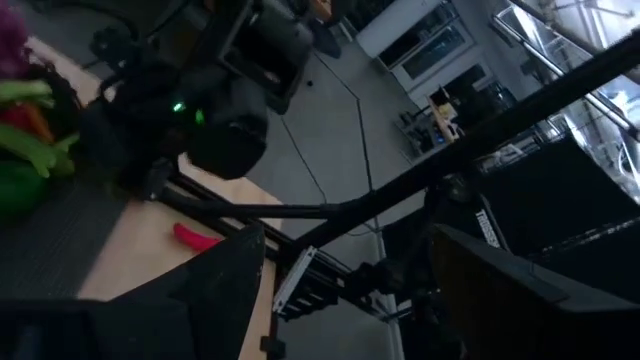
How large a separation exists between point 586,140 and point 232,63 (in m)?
5.30

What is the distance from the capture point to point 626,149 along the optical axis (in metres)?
3.90

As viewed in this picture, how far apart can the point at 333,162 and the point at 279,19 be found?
9.669 feet

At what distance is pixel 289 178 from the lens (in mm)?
2544

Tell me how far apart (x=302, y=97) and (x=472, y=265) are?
353.2cm

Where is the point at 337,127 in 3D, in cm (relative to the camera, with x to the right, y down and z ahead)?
(17.9, -64.9, 379.0)

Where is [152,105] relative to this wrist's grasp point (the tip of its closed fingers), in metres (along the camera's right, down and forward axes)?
(-0.174, -0.094, 0.201)

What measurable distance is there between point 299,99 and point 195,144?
3224 millimetres

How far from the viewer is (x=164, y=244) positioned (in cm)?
55.7

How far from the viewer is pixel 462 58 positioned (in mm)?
5269

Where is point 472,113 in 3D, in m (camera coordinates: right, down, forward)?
(2.420, -1.120, 5.188)

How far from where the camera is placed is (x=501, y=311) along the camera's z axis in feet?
0.24

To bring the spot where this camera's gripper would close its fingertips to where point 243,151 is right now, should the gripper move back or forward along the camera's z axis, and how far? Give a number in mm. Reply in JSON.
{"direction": "forward", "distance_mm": 177}

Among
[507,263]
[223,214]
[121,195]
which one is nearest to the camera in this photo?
[507,263]

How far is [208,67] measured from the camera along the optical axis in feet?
0.99

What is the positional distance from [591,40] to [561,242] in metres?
3.16

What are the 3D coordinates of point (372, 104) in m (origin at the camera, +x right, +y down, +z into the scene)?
(0.807, -1.261, 5.197)

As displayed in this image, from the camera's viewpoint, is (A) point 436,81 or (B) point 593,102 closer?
(B) point 593,102

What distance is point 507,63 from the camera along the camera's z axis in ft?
16.55

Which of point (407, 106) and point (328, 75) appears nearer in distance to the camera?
point (328, 75)

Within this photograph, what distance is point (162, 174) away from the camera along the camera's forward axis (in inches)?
23.35

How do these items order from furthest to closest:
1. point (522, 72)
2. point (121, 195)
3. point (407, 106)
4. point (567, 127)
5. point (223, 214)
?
point (407, 106) > point (522, 72) > point (567, 127) > point (223, 214) > point (121, 195)

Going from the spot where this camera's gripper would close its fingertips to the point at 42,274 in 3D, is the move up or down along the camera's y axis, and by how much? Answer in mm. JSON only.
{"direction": "down", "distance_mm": 98}

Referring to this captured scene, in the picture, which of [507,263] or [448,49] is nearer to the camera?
[507,263]

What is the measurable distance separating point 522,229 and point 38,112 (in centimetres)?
265.5

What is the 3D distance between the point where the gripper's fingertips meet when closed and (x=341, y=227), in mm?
541

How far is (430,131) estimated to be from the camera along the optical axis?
210.61 inches
